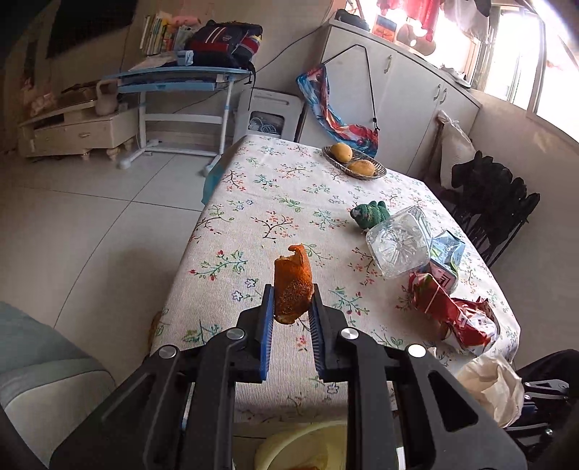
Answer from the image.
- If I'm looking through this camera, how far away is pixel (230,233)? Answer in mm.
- 223 mm
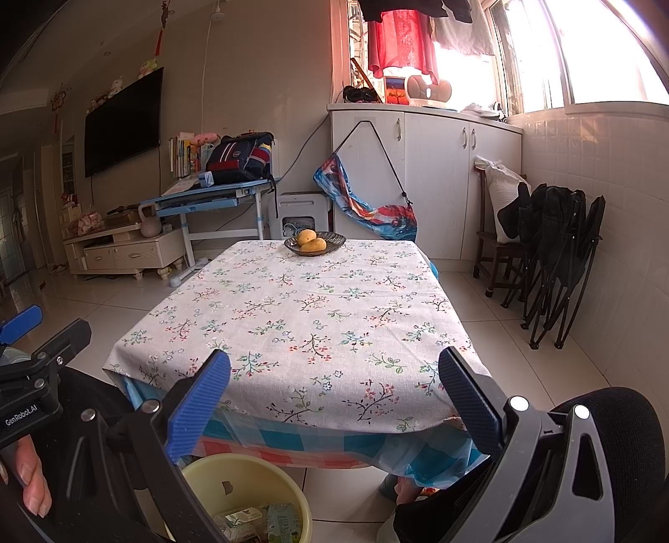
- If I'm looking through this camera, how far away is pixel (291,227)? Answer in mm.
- 1481 mm
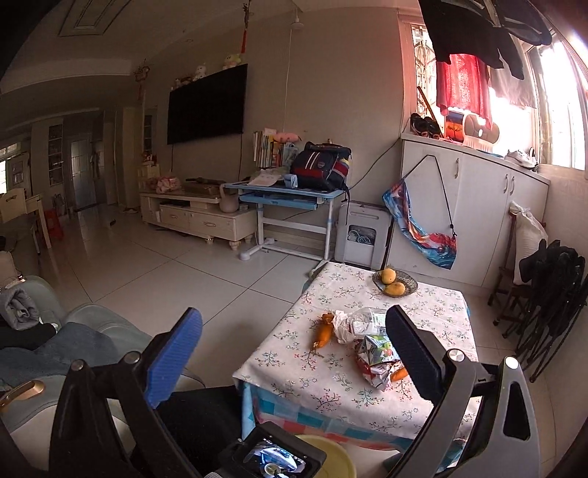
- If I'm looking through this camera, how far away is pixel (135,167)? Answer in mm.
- 3078 mm
